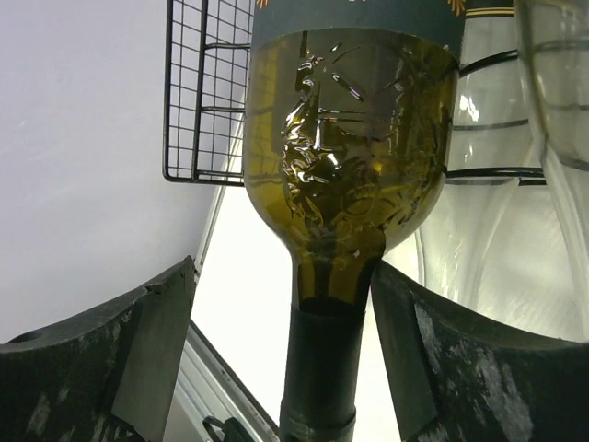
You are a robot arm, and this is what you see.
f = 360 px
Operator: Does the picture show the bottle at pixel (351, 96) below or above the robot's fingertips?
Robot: above
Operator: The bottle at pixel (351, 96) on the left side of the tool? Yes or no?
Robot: no
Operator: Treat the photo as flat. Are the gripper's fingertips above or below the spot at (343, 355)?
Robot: above
